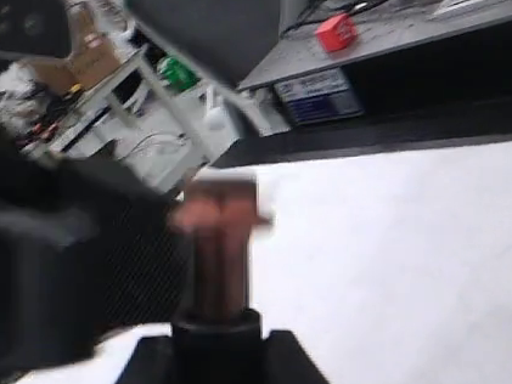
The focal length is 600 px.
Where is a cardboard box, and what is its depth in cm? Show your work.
Location: (93, 62)
Edge pixels: (49, 85), (101, 33)
Apparent span = sqrt((101 - 49)**2 + (85 - 33)**2) = 74 px
Actual span ~ 34.4 cm
Depth = focal length * actual span / apparent span = 600 * 34.4 / 74 = 278.9 cm
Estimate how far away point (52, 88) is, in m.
2.731
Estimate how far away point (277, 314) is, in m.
0.515
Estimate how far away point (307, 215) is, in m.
0.609
